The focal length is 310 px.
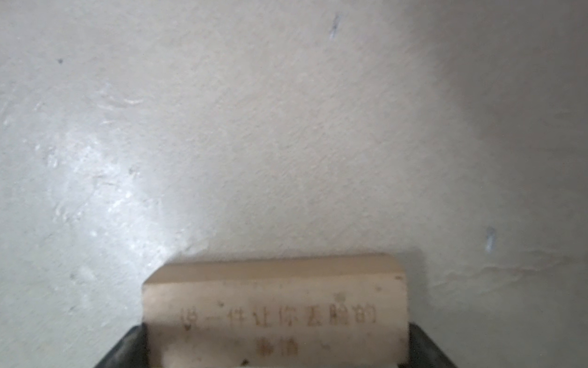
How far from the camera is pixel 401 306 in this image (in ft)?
0.297

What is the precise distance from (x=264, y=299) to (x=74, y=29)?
0.099 m

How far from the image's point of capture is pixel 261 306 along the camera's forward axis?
0.089 meters

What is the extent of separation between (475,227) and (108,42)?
128 millimetres

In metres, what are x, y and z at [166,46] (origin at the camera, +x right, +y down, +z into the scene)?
(-0.041, -0.041, 0.096)

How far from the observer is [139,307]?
0.106 meters

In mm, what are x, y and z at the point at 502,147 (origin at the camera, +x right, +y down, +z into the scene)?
(63, -11, 101)

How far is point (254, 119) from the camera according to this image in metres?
0.099

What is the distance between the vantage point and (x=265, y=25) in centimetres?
9.6

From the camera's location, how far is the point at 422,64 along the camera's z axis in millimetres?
98

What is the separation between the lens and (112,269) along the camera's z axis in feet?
0.342

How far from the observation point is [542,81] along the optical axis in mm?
98

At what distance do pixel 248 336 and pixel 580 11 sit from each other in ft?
0.423

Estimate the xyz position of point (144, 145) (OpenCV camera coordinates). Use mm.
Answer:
(-49, -12, 100)

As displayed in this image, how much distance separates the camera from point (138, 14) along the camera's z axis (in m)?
0.095

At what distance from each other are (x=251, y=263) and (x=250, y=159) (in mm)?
31

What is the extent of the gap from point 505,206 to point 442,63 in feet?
0.149

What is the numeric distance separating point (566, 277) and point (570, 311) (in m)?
0.010
